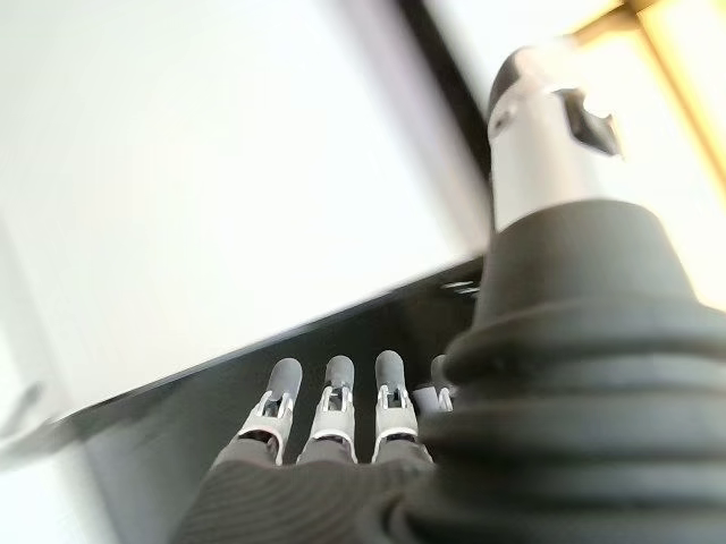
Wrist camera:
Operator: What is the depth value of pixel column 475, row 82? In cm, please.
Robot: Around 21 cm
